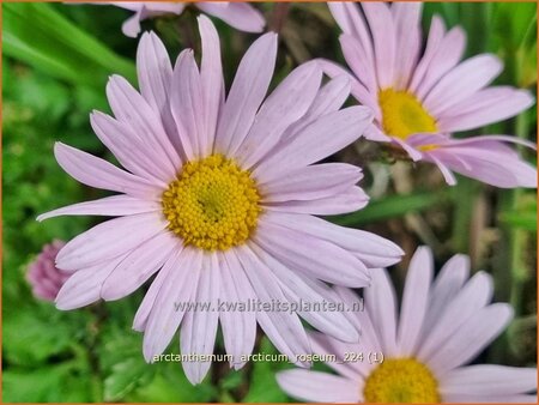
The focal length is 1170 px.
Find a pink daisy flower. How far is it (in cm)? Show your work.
Position in the image: (222, 199)
Edge pixels: (204, 375), (207, 19)
Size in pixels = √((207 - 204)² + (375 - 19)²) = 356 px
Actual size ≈ 5.4 cm
Distance = focal length × actual size / size in pixels = 1170 × 5.4 / 356 = 17.7 cm
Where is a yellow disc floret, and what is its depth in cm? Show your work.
Position in the image: (212, 204)
Edge pixels: (163, 198), (260, 210)
Size in pixels = √((260 - 163)² + (210 - 198)²) = 98 px
Actual size ≈ 1.5 cm
Distance = focal length × actual size / size in pixels = 1170 × 1.5 / 98 = 17.9 cm
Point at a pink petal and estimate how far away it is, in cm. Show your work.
Position in the image: (341, 237)
Edge pixels: (268, 212), (400, 257)
Size in pixels = √((400 - 268)² + (257 - 212)²) = 139 px
Actual size ≈ 2.1 cm
Distance = focal length × actual size / size in pixels = 1170 × 2.1 / 139 = 17.7 cm
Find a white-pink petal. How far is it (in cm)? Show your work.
Position in the image: (201, 320)
Edge pixels: (192, 382), (212, 253)
Size in pixels = √((212 - 192)² + (382 - 253)²) = 131 px
Actual size ≈ 2.0 cm
Distance = focal length × actual size / size in pixels = 1170 × 2.0 / 131 = 17.9 cm
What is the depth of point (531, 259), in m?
0.234
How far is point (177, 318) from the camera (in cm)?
17.7
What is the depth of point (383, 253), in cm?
17.7
